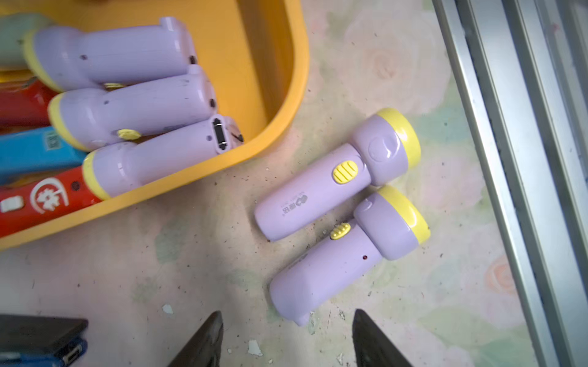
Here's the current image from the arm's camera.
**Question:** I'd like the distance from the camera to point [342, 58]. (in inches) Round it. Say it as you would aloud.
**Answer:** Seven inches.

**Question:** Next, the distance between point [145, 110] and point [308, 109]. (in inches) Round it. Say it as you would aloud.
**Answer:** Five inches.

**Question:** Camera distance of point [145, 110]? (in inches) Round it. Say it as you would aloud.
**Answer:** Six inches.

